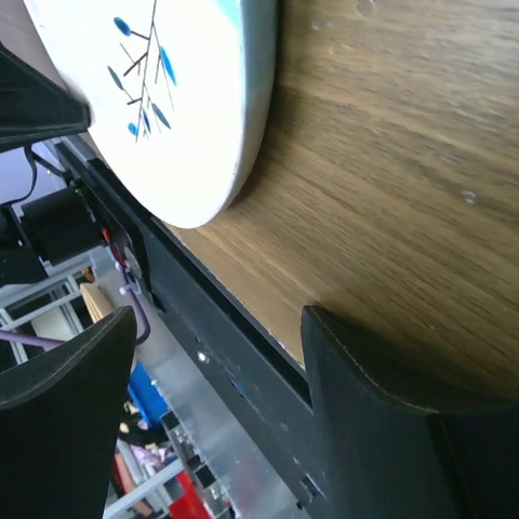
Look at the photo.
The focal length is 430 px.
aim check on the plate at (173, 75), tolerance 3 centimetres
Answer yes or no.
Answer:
No
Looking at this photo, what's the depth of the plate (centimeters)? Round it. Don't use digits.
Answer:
Thirteen centimetres
